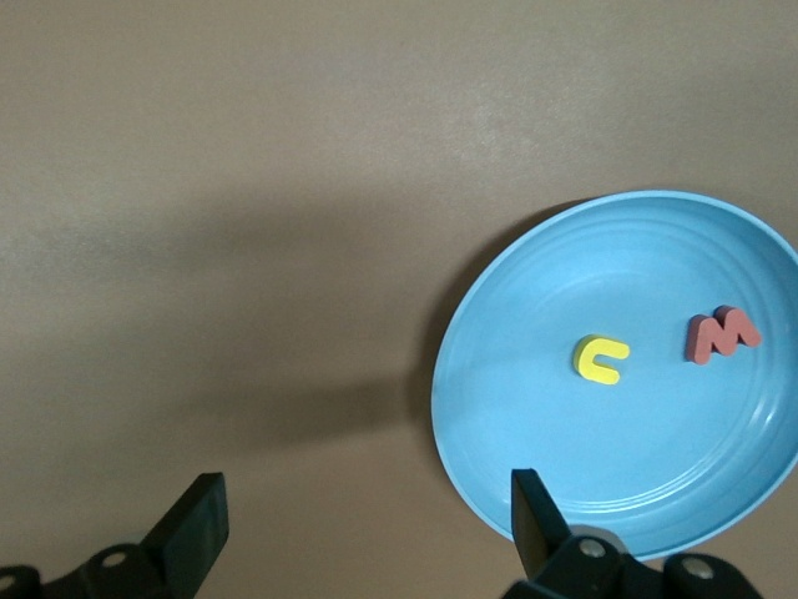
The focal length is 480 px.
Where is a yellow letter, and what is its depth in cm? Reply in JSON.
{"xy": [586, 361], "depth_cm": 24.3}
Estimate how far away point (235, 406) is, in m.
0.25
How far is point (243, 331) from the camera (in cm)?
24.5
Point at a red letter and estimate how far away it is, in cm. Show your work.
Pixel: (723, 336)
Edges: (686, 345), (751, 321)
Apparent span = sqrt((751 - 686)**2 + (345 - 321)**2) = 69 px
True span ~ 3.3 cm
Distance = focal length * true span / apparent span = 480 * 3.3 / 69 = 23.0 cm
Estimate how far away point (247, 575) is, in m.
0.28
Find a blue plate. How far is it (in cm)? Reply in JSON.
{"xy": [524, 412], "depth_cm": 25.5}
